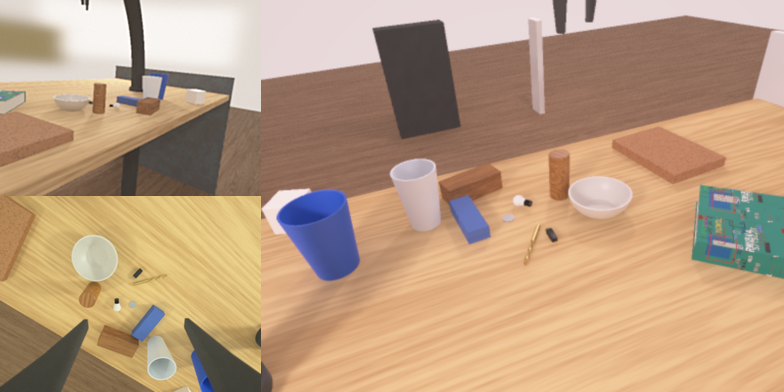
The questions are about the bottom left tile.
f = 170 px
What distance along the pointing axis separates the jaws from the block @ (148, 323)?
[a] 28 cm [b] 42 cm
[a]

Which way, up or down in its own camera frame, should the end effector shift to point directly at the cup @ (161, 364)?
[a] up [b] down
[b]

Determine the lateral and vertical displacement of the end effector required to align it with the block @ (148, 323) in the gripper's frame.
[a] left by 4 cm; down by 15 cm [b] right by 4 cm; down by 15 cm [c] right by 4 cm; up by 15 cm [d] left by 4 cm; up by 15 cm
[b]

What's the lateral misalignment of the drill bit relative to the jaws?
[a] left by 3 cm [b] right by 3 cm
[b]

